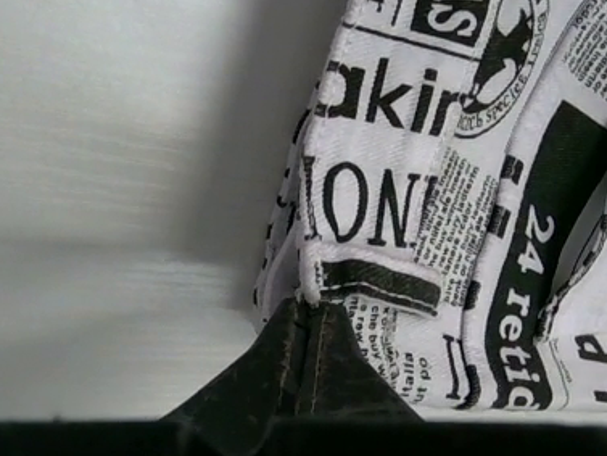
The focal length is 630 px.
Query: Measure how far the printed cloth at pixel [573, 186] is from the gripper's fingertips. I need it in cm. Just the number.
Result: 11.4
